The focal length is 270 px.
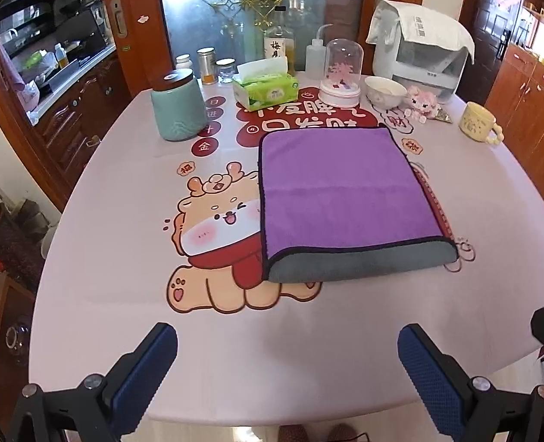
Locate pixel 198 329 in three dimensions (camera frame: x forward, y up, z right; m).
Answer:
(0.302, -0.132, -0.093)

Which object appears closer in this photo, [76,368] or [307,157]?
[76,368]

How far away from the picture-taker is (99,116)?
149.4 cm

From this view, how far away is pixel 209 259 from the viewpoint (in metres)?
0.36

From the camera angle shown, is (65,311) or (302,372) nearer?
(302,372)

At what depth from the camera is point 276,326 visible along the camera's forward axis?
302 millimetres

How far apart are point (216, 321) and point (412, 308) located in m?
0.26

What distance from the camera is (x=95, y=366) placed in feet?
0.87

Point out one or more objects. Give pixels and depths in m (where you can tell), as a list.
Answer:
- purple towel [342,190]: 0.427 m
- covered white appliance [424,54]: 0.551 m
- white bowl [386,91]: 0.595 m
- pink plush toy [424,106]: 0.559 m
- glass dome [342,73]
- pink table [114,261]: 0.365 m

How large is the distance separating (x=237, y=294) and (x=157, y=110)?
40.2 cm

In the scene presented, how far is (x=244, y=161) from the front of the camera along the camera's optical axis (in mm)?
483

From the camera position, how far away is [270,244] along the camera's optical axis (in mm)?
366

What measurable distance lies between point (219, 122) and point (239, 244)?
334 millimetres

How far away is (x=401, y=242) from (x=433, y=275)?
0.233ft

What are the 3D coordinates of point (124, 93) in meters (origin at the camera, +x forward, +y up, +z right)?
(1.792, 1.098, -1.229)

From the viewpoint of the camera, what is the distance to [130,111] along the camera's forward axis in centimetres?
66.8

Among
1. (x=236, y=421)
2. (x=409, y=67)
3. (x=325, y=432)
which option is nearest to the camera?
(x=236, y=421)

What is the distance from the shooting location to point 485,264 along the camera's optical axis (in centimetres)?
33.7
